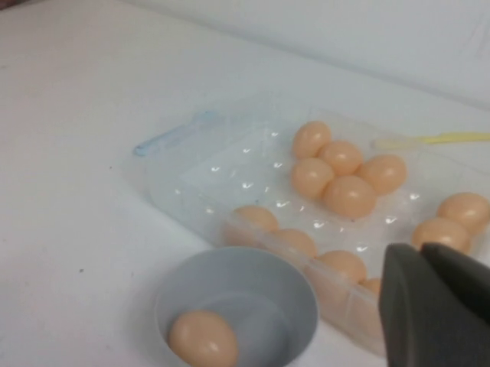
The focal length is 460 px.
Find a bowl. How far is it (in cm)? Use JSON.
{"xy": [230, 260], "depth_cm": 39.4}
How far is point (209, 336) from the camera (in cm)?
33.0
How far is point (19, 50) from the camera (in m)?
0.85
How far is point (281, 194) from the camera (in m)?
0.50
